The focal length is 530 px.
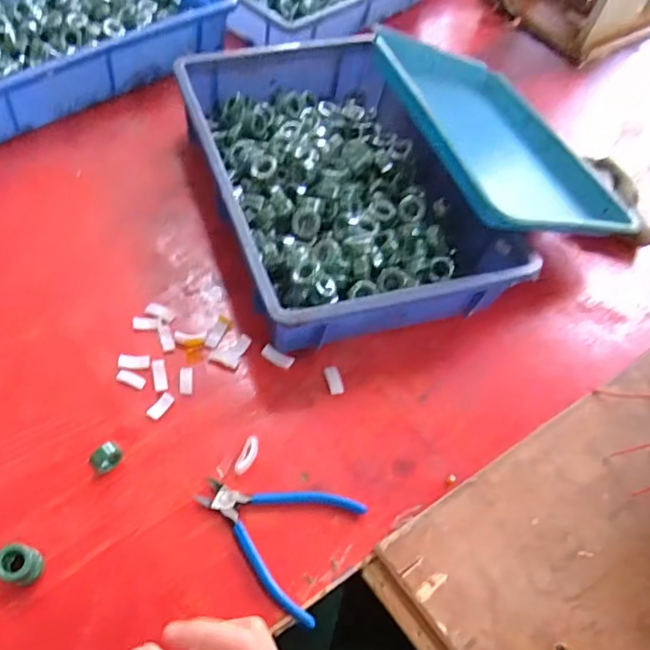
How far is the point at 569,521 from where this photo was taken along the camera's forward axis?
19.58 inches

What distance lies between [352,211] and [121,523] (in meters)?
0.415

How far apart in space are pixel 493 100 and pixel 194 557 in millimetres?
713

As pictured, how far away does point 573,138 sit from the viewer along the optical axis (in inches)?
36.17

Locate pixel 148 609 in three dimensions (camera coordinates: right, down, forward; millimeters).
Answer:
(-147, 238, 391)

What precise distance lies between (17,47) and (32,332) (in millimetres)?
475

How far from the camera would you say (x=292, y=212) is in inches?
24.03

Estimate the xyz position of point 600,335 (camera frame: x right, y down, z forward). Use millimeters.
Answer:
(302, 22, 660)

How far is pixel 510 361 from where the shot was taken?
61.4cm

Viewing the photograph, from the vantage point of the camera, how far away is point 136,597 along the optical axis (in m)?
0.393

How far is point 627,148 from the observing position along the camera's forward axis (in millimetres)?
903

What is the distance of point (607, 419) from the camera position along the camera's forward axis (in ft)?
1.882

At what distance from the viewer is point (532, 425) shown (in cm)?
55.6

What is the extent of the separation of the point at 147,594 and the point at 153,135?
0.616m

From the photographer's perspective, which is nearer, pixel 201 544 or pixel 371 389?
pixel 201 544

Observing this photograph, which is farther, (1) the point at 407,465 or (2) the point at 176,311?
(2) the point at 176,311

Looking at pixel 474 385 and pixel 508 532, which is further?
pixel 474 385

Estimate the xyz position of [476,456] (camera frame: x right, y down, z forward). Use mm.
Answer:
(143, 132, 526)

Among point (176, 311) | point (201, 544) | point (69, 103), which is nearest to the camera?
point (201, 544)

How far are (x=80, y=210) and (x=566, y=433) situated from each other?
23.47 inches

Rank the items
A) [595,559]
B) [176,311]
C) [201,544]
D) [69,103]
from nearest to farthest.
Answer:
[201,544] → [595,559] → [176,311] → [69,103]

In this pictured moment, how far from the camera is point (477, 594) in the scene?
440mm

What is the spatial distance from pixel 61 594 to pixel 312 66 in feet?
2.423
